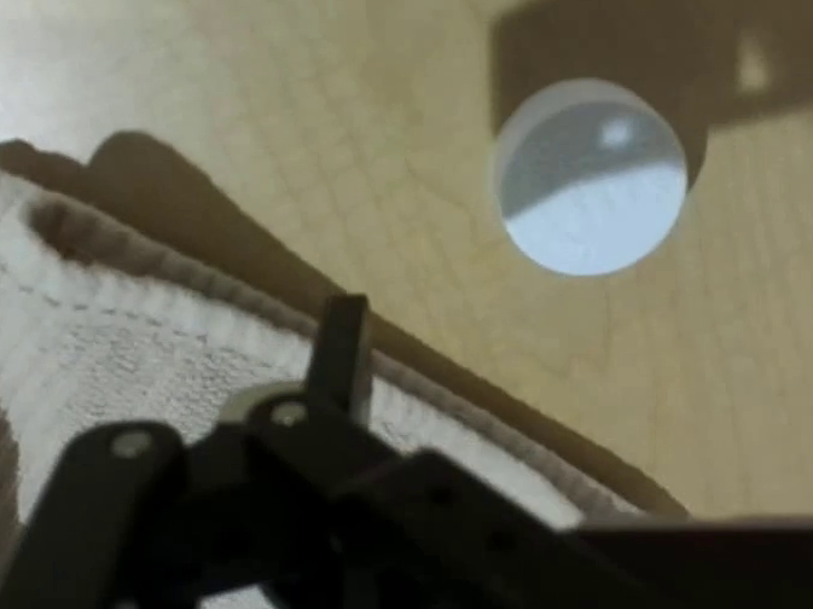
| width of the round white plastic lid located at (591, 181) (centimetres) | 4.3 |
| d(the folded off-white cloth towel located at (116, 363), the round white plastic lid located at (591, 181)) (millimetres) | 116 |
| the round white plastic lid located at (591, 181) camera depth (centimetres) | 20.1 |
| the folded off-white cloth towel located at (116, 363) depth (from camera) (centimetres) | 20.3 |
